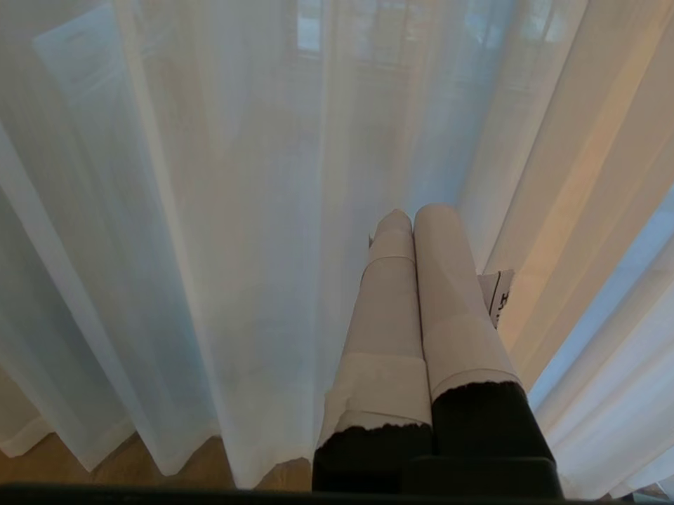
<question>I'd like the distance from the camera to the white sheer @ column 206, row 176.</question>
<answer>Approximately 50.8cm.</answer>
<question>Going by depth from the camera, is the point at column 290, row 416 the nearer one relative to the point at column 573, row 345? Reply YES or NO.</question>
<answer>NO.</answer>
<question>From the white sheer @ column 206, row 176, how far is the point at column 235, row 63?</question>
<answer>Approximately 13.0cm.</answer>
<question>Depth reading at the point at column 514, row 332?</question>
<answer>Approximately 59.3cm.</answer>
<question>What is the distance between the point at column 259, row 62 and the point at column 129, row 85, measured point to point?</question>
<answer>Approximately 13.2cm.</answer>
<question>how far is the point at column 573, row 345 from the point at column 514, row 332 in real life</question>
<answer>Approximately 17.5cm.</answer>
